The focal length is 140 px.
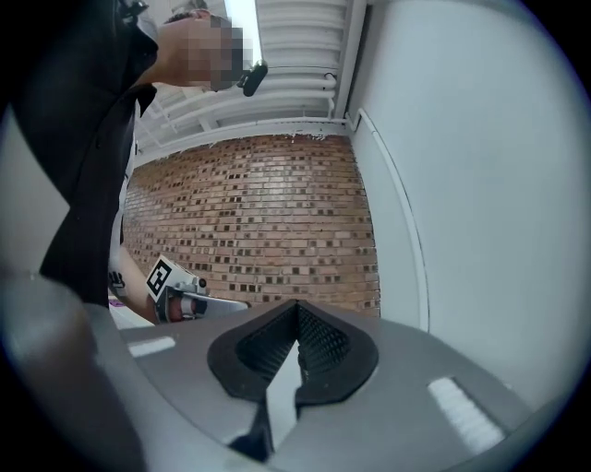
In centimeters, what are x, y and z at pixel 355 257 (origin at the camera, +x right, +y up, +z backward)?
(38.0, -18.1, -89.4)

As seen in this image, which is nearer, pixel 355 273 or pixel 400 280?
pixel 400 280

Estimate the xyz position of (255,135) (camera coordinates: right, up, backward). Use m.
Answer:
(-0.468, 1.039, -1.300)

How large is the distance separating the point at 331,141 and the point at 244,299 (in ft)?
5.147

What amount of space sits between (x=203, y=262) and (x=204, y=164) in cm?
99.3

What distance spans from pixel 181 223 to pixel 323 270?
121.2cm

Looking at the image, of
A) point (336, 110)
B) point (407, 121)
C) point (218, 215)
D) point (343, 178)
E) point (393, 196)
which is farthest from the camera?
point (336, 110)

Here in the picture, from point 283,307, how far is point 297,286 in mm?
802

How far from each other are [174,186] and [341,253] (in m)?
1.680

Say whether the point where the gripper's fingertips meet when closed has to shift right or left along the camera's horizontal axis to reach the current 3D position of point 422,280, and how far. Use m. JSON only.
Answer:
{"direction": "right", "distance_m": 0.542}

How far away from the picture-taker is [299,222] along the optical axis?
3.202ft

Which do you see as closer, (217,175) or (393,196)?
(393,196)

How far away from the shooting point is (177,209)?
103.2cm

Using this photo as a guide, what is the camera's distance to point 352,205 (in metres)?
1.017

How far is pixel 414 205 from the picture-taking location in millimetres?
545

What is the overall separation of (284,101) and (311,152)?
84.0cm

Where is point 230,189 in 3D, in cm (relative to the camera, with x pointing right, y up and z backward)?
(-57.2, 34.8, -107.7)

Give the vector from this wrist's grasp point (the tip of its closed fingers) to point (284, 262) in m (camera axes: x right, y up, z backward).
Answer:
(-0.082, -0.152, -0.784)

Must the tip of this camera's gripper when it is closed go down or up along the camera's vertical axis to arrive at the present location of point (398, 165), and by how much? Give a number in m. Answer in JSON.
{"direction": "up", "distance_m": 0.410}

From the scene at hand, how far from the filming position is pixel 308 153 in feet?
3.905

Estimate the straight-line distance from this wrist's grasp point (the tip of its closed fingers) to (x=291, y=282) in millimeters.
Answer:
794

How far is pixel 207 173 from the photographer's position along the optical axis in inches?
45.03

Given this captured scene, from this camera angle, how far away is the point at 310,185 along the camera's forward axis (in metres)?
1.073

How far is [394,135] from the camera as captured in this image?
1.967 feet

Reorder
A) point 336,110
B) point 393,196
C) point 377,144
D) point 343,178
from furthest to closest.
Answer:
point 336,110 > point 343,178 > point 377,144 > point 393,196

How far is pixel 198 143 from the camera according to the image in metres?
1.302

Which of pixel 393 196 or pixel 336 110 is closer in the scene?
pixel 393 196
